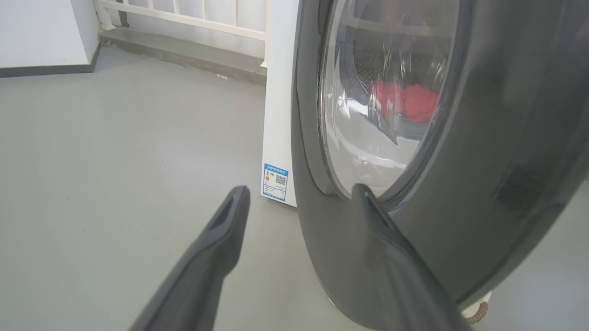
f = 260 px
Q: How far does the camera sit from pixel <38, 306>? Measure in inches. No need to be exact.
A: The depth is 19 in.
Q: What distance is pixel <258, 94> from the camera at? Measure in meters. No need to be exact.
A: Around 1.40 m.
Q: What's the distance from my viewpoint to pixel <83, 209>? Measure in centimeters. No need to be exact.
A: Close to 69 cm.
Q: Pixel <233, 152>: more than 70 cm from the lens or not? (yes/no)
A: Yes.
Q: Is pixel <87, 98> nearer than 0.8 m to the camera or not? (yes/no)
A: No.
